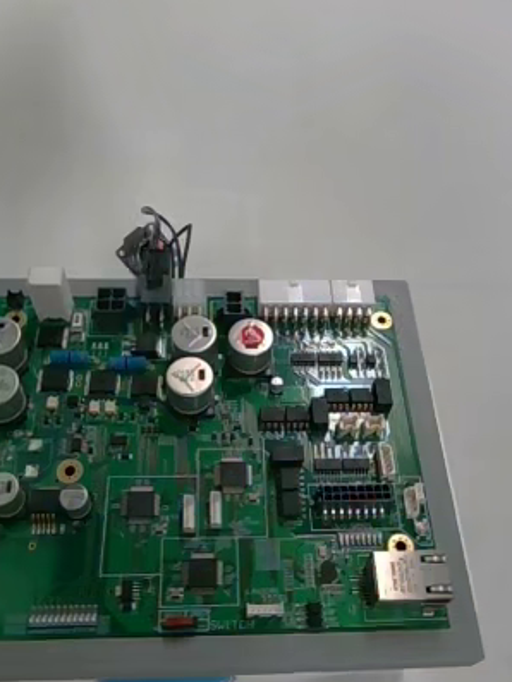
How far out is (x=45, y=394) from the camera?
0.870ft

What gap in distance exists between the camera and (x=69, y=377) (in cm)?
26.9

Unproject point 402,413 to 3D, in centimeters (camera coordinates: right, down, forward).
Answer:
(5.8, 2.9, 26.9)

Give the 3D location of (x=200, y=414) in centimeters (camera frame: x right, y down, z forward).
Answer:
(-2.2, 2.9, 26.2)

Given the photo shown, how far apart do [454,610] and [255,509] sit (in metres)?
0.076

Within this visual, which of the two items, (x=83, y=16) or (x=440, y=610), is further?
(x=83, y=16)

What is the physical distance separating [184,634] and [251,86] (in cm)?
54.6

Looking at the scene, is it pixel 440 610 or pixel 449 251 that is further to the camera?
pixel 449 251

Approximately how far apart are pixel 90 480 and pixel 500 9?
0.763 metres

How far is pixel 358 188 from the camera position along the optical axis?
571 mm

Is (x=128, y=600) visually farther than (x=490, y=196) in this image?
No

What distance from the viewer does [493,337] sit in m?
0.488

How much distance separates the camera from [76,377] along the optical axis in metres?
0.270

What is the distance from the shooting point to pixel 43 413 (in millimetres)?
261

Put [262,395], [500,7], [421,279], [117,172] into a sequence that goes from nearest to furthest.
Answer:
[262,395] < [421,279] < [117,172] < [500,7]

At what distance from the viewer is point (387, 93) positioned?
65.7cm

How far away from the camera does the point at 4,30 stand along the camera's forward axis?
0.678 meters

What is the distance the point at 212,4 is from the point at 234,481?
2.091ft

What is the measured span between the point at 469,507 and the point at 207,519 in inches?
8.92

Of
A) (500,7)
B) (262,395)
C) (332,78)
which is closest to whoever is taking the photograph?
(262,395)

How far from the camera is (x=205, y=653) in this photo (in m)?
0.215

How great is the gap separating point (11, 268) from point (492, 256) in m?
0.369

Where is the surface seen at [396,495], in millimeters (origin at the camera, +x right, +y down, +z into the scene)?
(52, 57, 248)
